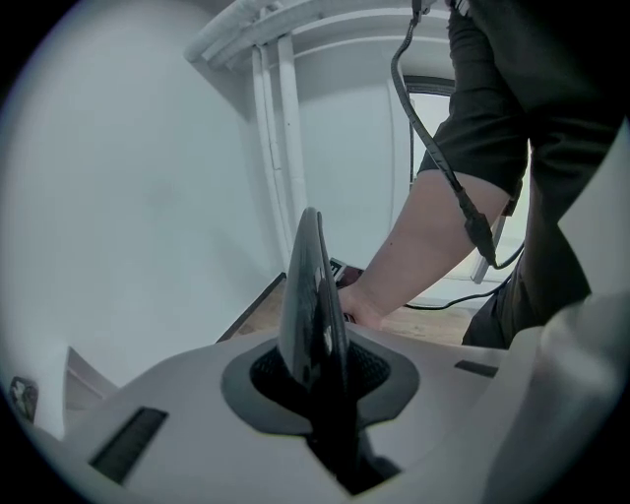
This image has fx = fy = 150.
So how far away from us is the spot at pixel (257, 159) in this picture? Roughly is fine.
Approximately 105 centimeters
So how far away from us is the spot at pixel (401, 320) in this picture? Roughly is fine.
Approximately 105 centimeters
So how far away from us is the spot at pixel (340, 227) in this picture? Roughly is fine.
Approximately 114 centimeters
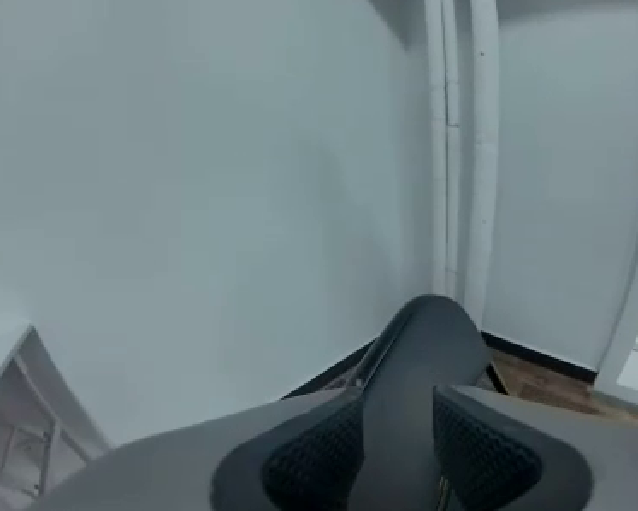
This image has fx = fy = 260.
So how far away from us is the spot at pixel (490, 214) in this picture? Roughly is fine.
Approximately 78 centimeters
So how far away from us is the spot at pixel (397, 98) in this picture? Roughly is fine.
Approximately 111 centimeters
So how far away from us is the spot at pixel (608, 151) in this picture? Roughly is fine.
Approximately 49 centimeters
